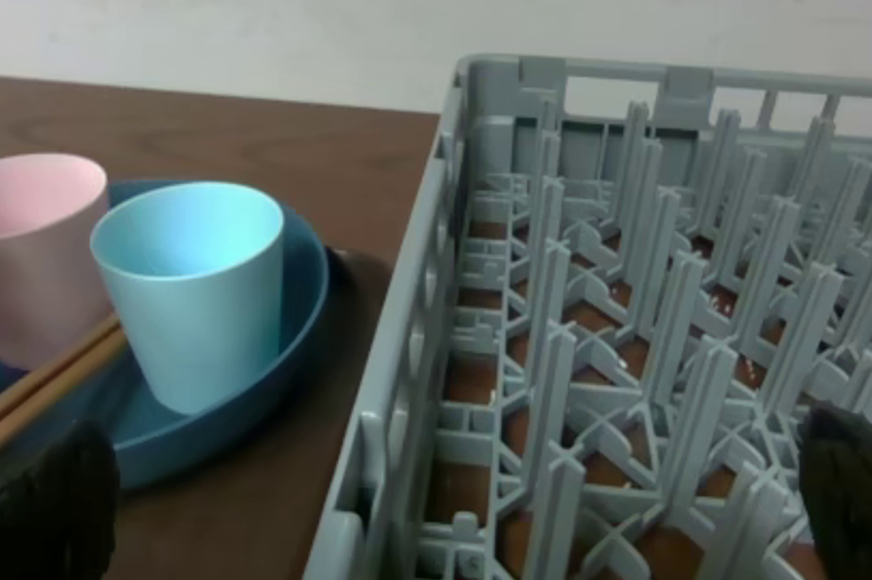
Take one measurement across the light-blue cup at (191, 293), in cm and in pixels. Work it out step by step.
Physical size ≈ 6.5 cm
Edges: (123, 322), (281, 256)
Size in the image = √((281 - 123)² + (322 - 256)²) = 171 px
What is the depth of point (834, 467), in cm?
8.3
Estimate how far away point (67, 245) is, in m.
0.29
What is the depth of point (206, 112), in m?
0.61
